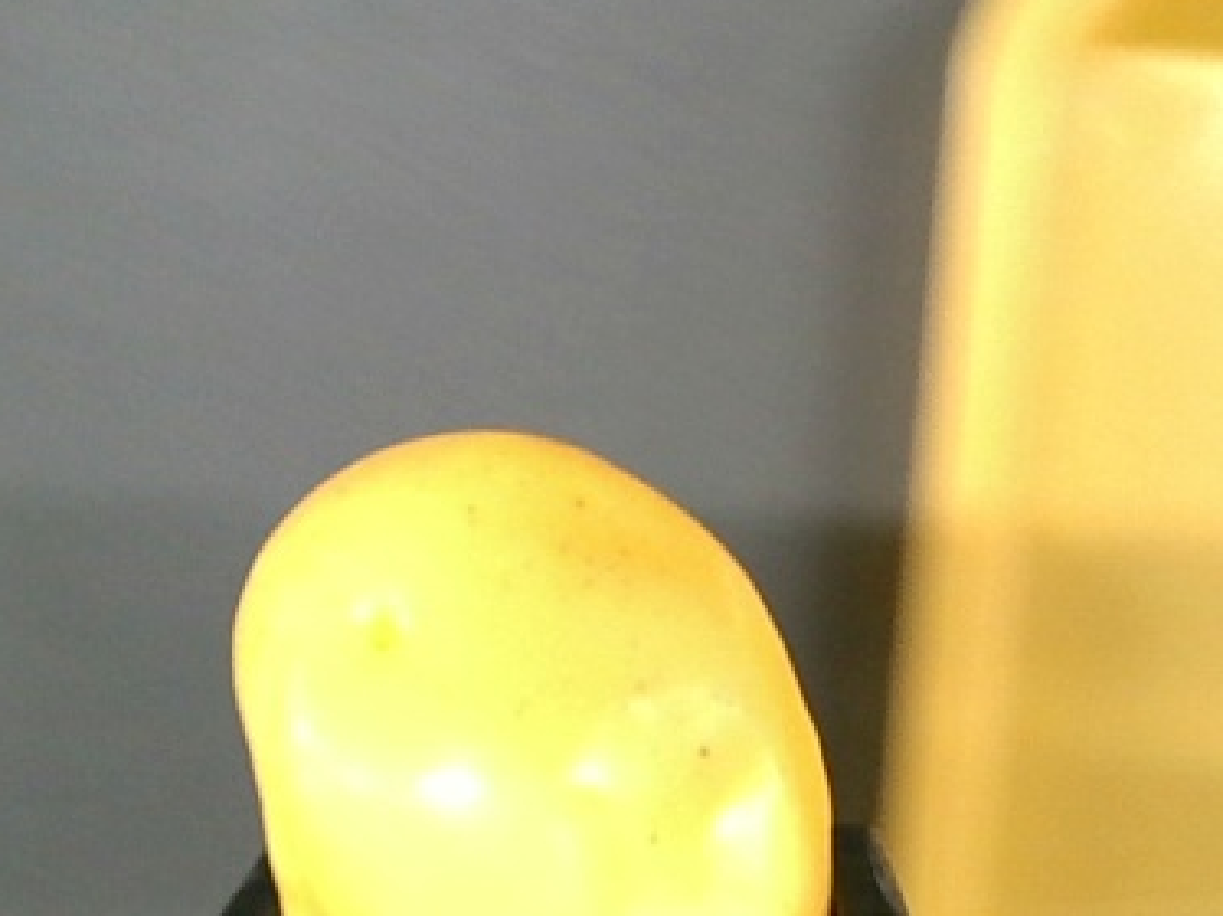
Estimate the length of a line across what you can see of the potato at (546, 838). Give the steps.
Actual size ≈ 5.7 cm
Edge pixels: (273, 884), (828, 792)
Apparent size = sqrt((828 - 273)^2 + (884 - 792)^2) = 563 px
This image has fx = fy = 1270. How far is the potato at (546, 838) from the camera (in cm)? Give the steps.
Distance = focal length * actual size / apparent size = 1270 * 5.7 / 563 = 12.9 cm
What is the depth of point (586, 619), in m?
0.124
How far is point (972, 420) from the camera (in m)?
0.245
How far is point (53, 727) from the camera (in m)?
0.286
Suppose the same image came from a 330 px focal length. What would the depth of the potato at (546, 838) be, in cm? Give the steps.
Distance = focal length * actual size / apparent size = 330 * 5.7 / 563 = 3.3 cm
